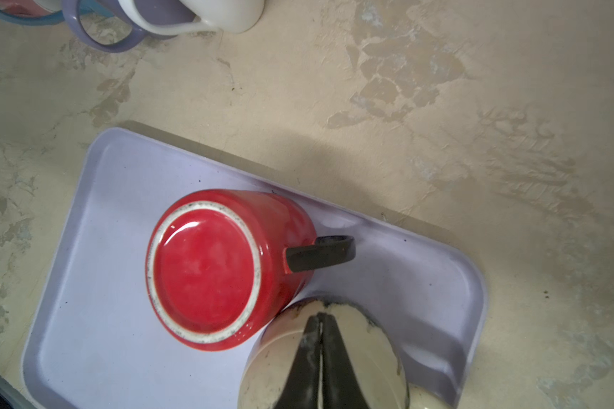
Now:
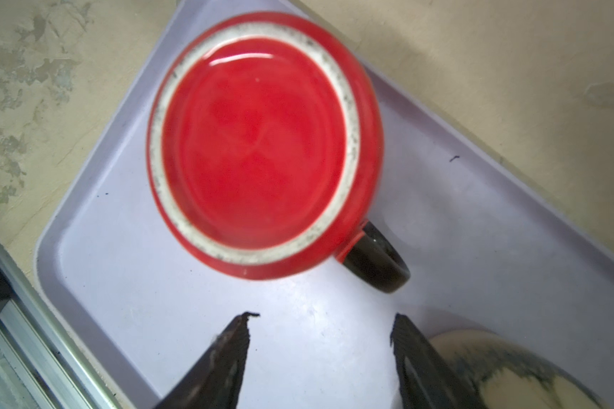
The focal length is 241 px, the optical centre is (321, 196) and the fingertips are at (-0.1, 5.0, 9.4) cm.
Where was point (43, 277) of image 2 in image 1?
[30, 386]
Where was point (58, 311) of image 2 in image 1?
[45, 407]
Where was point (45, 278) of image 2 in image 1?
[32, 386]
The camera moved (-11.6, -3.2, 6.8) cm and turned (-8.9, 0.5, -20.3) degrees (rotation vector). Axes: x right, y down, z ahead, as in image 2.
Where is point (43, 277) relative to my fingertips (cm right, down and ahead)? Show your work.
Same point in image 1: (30, 386)
Lens distortion: small, but non-square pixels can throw off triangulation
Depth by eye ≈ 18.7 cm
Right of the camera ≈ -21.7 cm
Down from the camera ≈ 6.0 cm
From the fingertips = (right, down, depth) - fingertips = (-21.7, 6.0, 18.7) - (-0.1, 5.0, 9.4) = (-21.6, 1.0, 9.3) cm
Between the fingers? no
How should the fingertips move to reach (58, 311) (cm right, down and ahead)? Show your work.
Same point in image 1: (45, 407)
Lens distortion: small, but non-square pixels can throw off triangulation
Depth by eye ≈ 18.2 cm
Right of the camera ≈ -19.9 cm
Down from the camera ≈ 8.2 cm
From the fingertips = (right, down, depth) - fingertips = (-19.9, 8.2, 18.2) - (-0.1, 5.0, 9.4) = (-19.8, 3.2, 8.8) cm
Between the fingers? no
